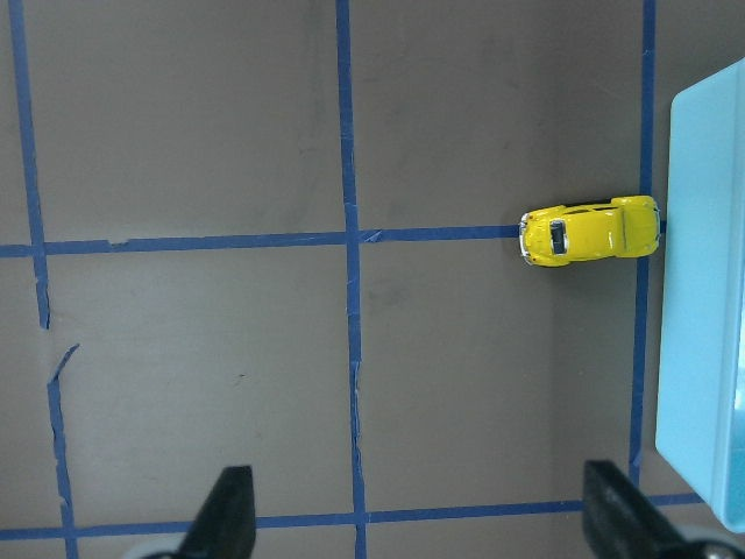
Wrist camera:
> Quick check: fingertips to the yellow beetle car, along the approach axis, how far, in cm? Round it. Use a full sentence.
Counting only the direction the gripper points, the yellow beetle car is ahead of the jaw tips by 25cm.
> What horizontal-and-vertical displacement aligns the gripper with the yellow beetle car, in cm? Round it. Use a full sentence.
Before approaching the yellow beetle car, the arm must first move 13cm right and 6cm up.
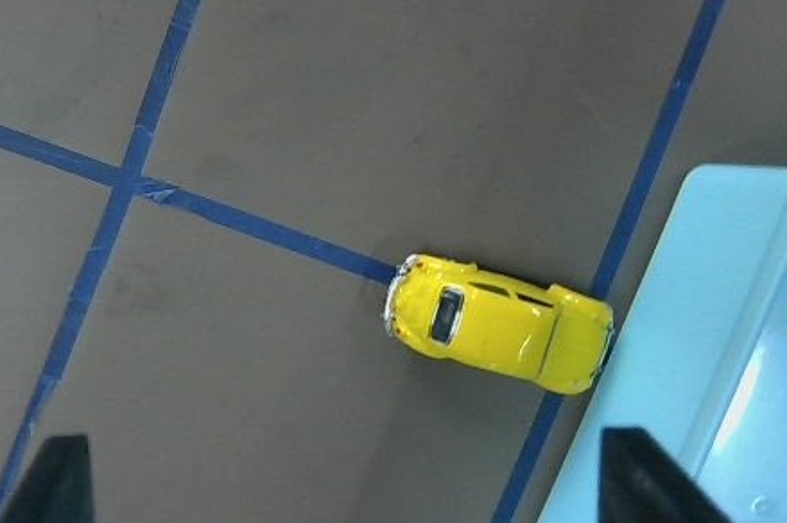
> Quick check: fingertips to the yellow beetle car, along the approach axis, how far, in cm? Round it. Use a full sentence.
Counting only the direction the gripper points, the yellow beetle car is ahead of the jaw tips by 21cm.
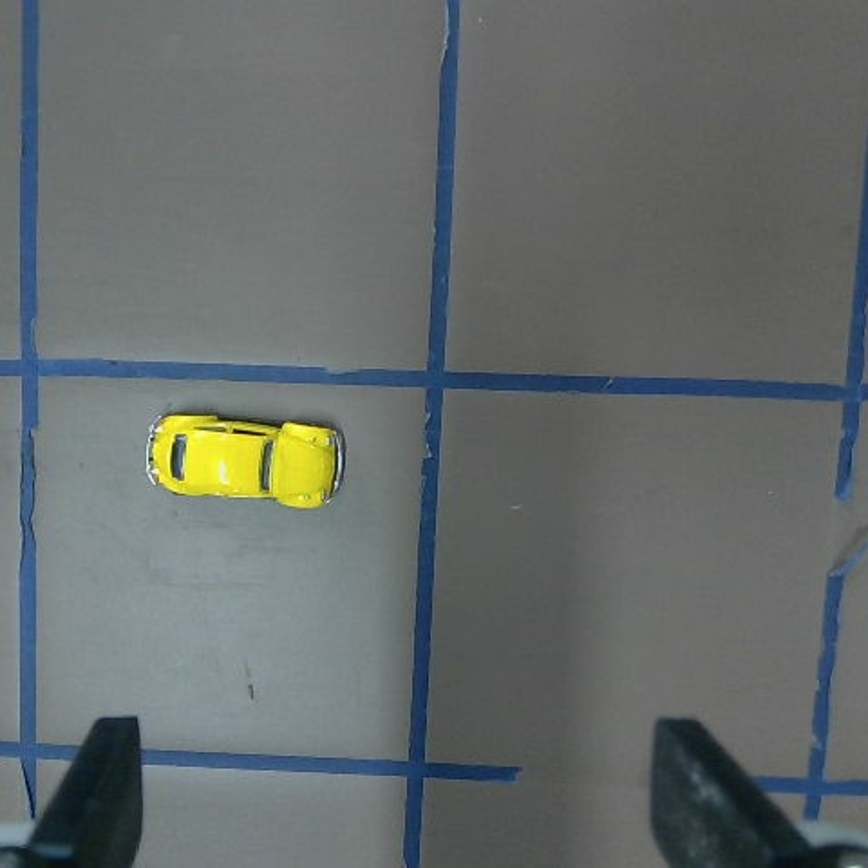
> Quick check: fingertips to the yellow beetle car, along the approach axis, how far, in cm? Round it. Use a full sentence.
Counting only the direction the gripper points, the yellow beetle car is ahead of the jaw tips by 31cm.
